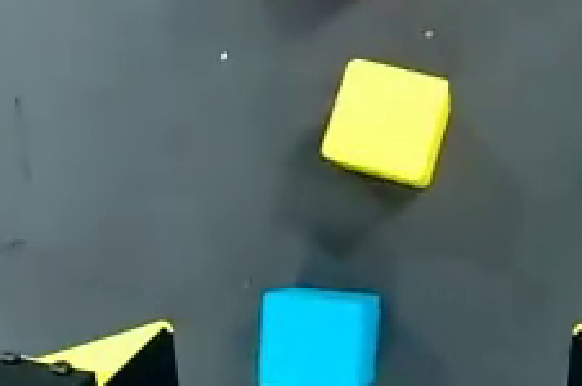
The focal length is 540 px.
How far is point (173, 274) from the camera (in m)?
0.188
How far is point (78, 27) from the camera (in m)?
0.218
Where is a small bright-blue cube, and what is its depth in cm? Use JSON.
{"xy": [320, 335], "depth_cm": 14.7}
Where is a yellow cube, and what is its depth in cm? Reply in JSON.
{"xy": [387, 122], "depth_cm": 15.4}
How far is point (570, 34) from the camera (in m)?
0.178
